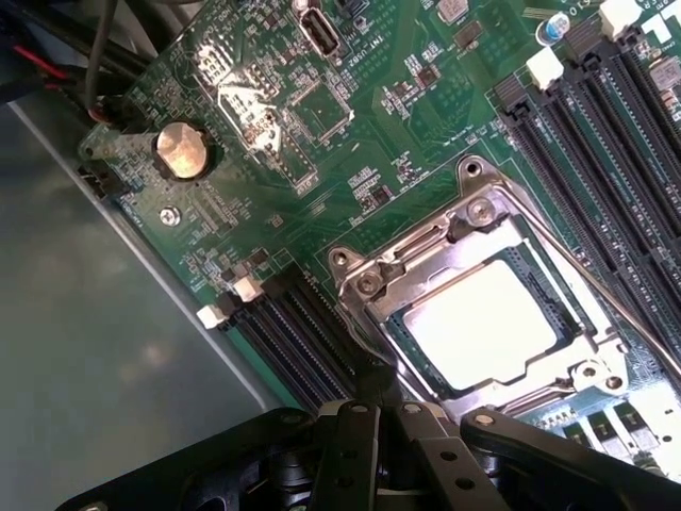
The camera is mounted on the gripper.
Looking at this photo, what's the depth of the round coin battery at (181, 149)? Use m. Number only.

0.150

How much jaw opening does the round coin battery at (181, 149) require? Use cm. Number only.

2.0

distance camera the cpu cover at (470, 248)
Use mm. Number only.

138

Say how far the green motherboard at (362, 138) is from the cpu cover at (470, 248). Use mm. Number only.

52

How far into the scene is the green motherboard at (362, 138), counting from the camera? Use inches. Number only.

5.6

